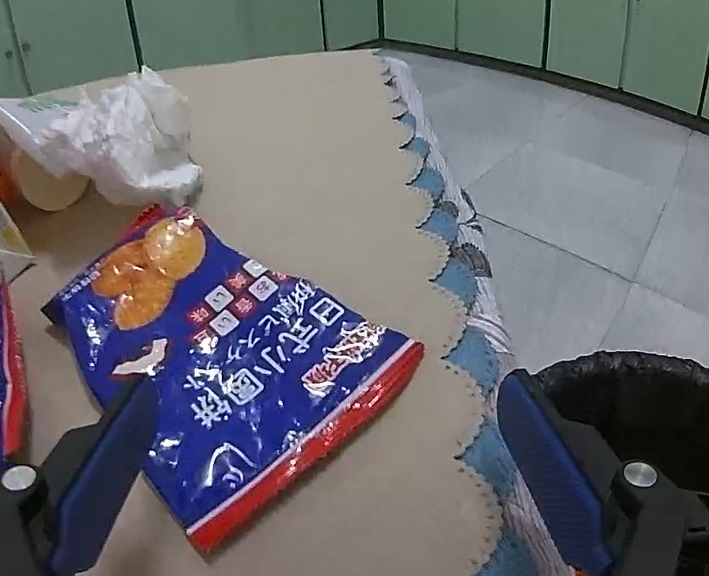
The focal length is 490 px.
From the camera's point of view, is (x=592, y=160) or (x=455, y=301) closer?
(x=455, y=301)

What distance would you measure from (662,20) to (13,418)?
2116mm

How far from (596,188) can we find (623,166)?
20.8 cm

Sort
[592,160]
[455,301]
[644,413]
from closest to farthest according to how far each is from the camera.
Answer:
[455,301]
[644,413]
[592,160]

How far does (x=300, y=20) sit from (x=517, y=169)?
1.294 m

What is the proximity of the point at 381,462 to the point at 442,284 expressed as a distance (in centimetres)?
7.6

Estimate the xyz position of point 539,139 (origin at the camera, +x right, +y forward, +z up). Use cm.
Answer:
(60.9, 145.7, 47.1)

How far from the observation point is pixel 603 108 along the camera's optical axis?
1679mm

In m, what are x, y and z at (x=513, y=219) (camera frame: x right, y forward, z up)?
(0.384, 1.119, 0.160)

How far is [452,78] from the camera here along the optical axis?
1.954 metres

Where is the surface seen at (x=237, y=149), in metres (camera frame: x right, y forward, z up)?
(-0.073, 0.288, 0.086)

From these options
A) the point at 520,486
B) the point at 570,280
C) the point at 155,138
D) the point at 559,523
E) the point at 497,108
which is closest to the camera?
the point at 559,523

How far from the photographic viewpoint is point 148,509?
0.120m

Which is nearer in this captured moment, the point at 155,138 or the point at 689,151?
the point at 155,138

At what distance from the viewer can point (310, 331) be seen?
154mm

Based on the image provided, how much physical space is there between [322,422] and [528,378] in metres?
0.058

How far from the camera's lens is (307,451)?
127 mm

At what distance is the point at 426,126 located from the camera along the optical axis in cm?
29.1

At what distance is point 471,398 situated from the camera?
0.473ft

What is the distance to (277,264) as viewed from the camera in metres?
0.199

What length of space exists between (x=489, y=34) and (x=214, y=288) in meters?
2.253

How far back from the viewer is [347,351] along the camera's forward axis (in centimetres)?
14.9

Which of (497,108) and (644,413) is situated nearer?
(644,413)
